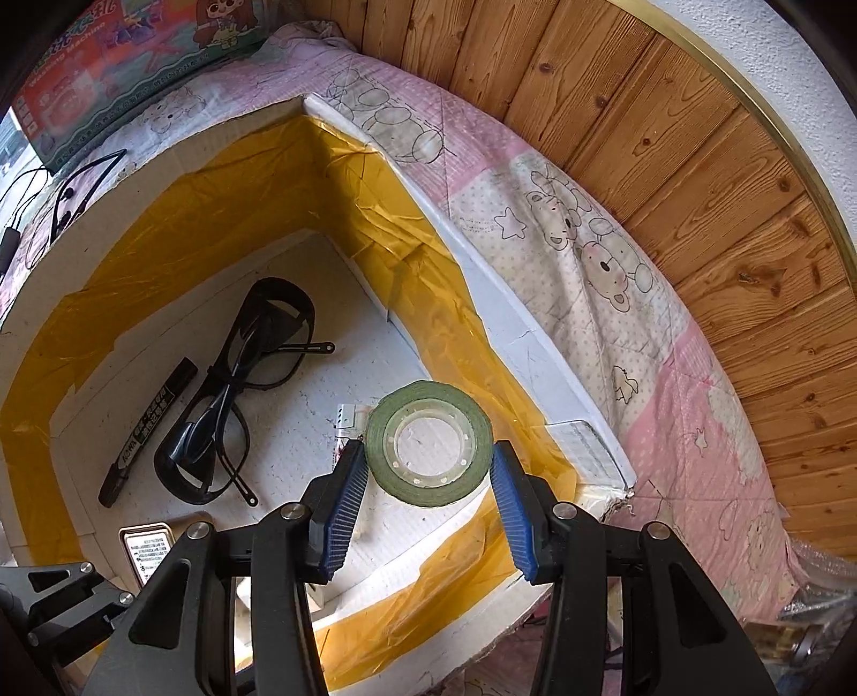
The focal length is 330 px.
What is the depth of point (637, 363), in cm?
24.0
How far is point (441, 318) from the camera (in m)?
0.14
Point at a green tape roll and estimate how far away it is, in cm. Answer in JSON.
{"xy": [421, 400], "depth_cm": 12.4}
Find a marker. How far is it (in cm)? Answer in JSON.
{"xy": [182, 375], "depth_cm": 16.6}
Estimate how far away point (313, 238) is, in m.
0.21
